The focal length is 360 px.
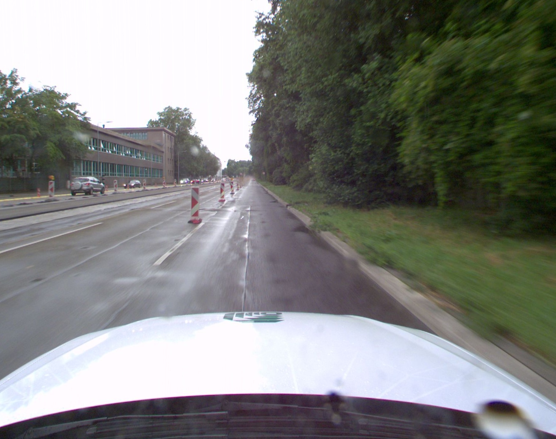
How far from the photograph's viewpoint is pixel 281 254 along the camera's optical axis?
7.45m

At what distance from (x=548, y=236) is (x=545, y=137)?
270 centimetres

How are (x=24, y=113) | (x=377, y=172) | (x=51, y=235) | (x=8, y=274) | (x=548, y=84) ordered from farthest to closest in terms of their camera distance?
(x=24, y=113), (x=377, y=172), (x=51, y=235), (x=548, y=84), (x=8, y=274)

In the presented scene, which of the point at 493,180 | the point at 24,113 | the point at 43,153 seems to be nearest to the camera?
the point at 493,180

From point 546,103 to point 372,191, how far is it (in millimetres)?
9196

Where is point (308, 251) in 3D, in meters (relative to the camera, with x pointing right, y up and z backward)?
(0.58, -0.64, -7.73)

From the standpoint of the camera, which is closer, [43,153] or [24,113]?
[24,113]

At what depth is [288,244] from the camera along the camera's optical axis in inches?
333

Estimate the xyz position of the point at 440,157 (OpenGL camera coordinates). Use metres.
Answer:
(3.35, 1.31, -7.69)

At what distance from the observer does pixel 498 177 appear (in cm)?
699

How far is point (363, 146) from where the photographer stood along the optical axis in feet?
45.2

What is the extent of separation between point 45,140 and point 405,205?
41.8 meters

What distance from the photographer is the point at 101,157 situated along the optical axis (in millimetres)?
59635

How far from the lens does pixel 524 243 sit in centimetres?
678

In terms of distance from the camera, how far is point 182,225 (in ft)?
38.2

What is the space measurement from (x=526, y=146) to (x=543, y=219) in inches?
156

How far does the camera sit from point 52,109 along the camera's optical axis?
136 feet

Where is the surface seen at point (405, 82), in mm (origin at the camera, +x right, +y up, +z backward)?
(2942, 3180, -8369)

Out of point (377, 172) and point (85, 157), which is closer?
point (377, 172)

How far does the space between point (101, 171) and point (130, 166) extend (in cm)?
1567

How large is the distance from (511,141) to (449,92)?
1607mm

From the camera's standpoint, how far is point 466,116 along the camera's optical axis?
7.39 m

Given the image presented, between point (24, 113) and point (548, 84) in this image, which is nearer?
point (548, 84)
